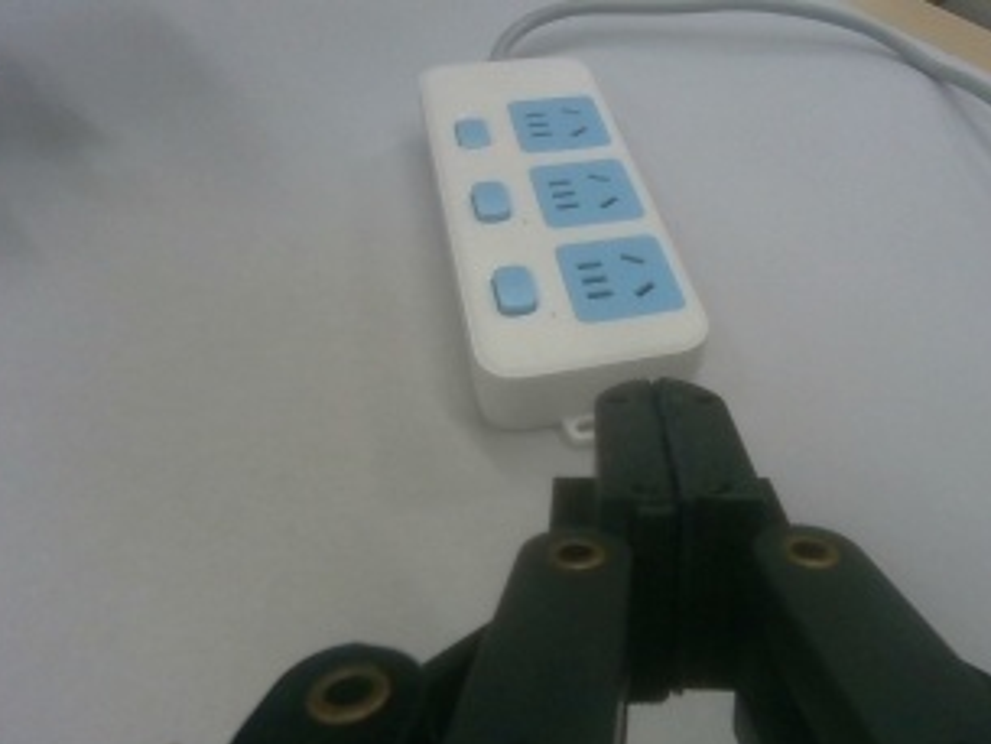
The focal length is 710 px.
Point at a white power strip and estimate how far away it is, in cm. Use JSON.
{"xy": [583, 316], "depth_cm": 21.0}
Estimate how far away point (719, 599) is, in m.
0.081
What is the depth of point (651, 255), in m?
0.227
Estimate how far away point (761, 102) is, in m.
0.340
